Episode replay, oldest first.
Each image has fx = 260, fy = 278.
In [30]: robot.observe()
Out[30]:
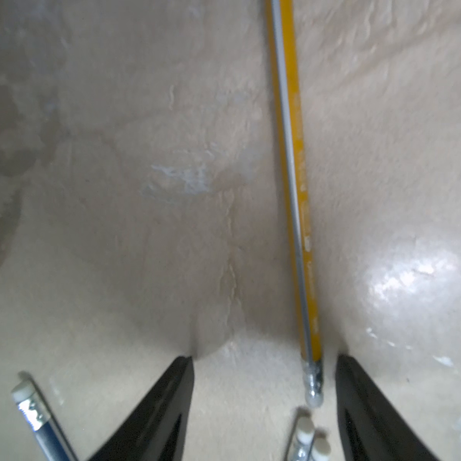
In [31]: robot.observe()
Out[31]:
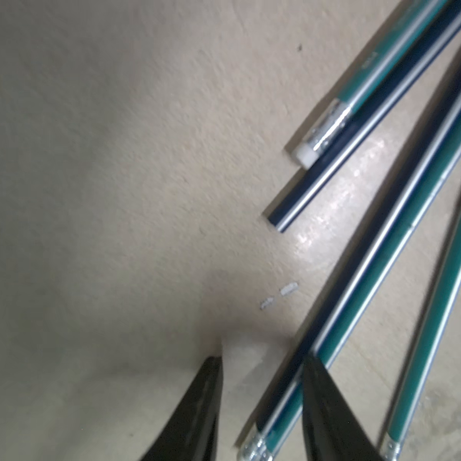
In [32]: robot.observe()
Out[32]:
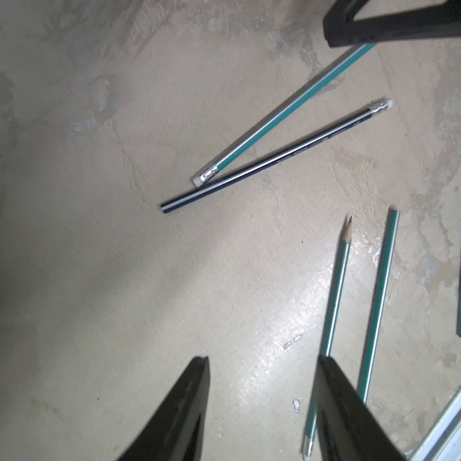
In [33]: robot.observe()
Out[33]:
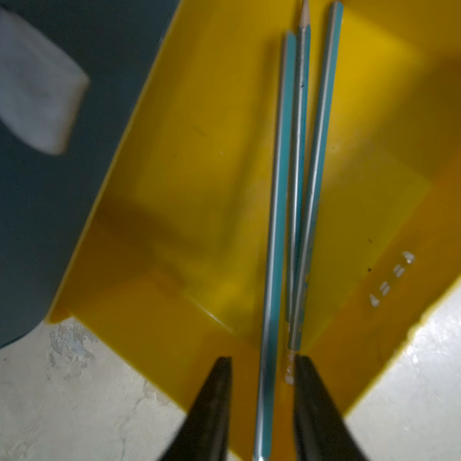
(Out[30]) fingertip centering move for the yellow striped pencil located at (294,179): 0.7cm to the right, 6.6cm up
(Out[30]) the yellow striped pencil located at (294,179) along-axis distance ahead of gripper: 0.9cm
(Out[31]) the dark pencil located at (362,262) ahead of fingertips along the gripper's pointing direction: 1.2cm
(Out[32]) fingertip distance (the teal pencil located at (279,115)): 15.5cm
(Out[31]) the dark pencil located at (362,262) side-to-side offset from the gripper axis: 3.3cm to the right
